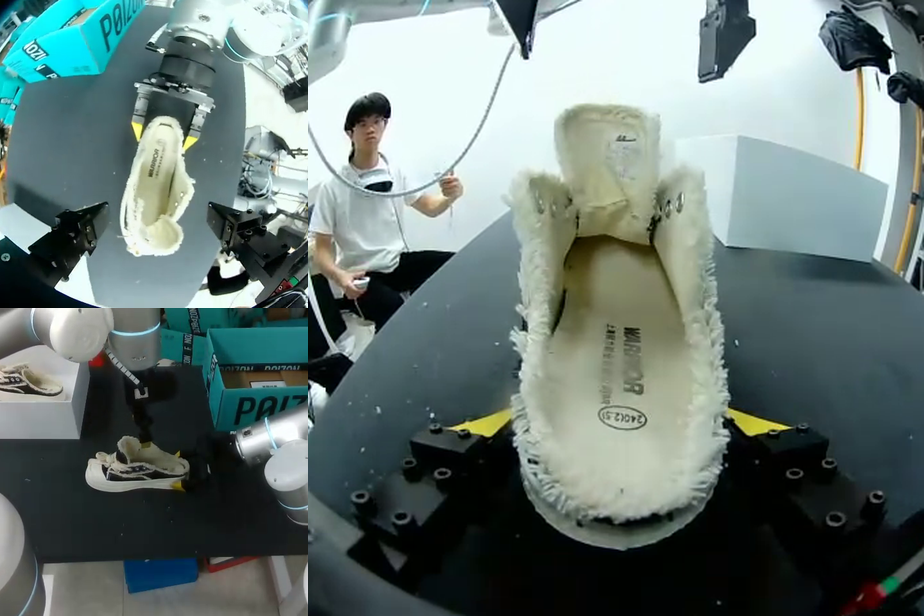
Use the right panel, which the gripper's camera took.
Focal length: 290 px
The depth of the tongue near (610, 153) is 0.153 m.
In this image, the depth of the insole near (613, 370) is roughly 0.120 m.
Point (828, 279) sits 0.264 m from the camera.
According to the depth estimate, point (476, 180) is 1.323 m from the camera.
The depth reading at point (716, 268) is 0.277 m.
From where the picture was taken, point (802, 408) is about 0.123 m away.
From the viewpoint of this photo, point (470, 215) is 1.419 m away.
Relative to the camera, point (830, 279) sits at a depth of 0.264 m.
